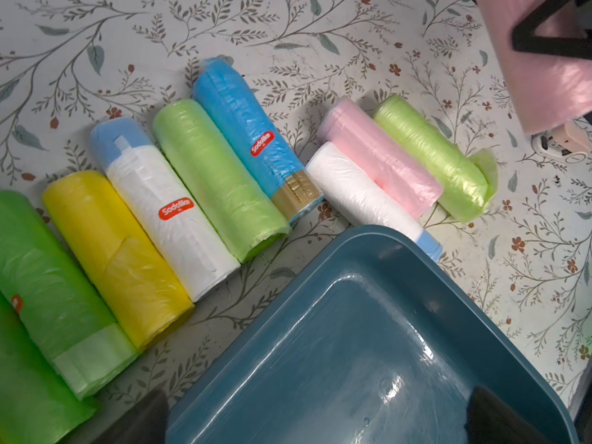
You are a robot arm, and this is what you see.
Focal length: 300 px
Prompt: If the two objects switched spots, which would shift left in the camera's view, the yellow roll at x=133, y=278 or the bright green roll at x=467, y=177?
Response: the bright green roll

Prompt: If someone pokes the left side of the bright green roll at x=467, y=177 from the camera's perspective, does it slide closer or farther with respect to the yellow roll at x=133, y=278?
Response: farther

